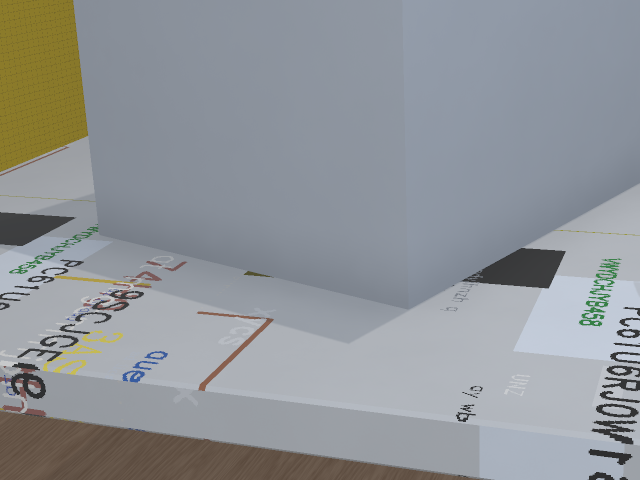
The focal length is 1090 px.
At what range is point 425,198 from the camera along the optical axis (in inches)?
23.49

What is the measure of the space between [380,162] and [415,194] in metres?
0.026

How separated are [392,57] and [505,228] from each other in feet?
0.523

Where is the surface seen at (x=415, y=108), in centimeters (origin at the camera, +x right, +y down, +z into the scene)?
(5.0, -6.9, 57.5)

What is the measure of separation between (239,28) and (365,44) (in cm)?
9.0

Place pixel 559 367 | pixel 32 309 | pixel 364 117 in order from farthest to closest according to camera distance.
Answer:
pixel 32 309, pixel 364 117, pixel 559 367

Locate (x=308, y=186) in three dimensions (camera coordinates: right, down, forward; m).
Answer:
(-0.007, -0.031, 0.624)

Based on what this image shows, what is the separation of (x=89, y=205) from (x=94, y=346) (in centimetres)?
28.0

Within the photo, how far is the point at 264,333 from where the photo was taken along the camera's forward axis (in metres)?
0.578

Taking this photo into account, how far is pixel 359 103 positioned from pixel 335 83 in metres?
0.019

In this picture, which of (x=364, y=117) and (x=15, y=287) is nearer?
(x=364, y=117)

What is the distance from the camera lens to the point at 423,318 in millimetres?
589

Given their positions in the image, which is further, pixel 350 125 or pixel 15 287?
pixel 15 287

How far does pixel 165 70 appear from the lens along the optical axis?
2.209 feet

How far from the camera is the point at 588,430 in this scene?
1.516ft

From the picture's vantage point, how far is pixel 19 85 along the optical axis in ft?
10.886

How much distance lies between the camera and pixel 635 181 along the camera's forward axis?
0.819m

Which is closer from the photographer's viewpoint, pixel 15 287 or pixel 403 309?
pixel 403 309

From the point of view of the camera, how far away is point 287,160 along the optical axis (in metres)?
0.629

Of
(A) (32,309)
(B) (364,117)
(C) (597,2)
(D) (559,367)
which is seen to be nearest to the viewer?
(D) (559,367)

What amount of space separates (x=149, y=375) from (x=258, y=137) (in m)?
0.170

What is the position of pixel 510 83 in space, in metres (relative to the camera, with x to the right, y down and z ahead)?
(0.113, -0.093, 0.649)

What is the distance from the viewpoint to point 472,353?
0.542 meters
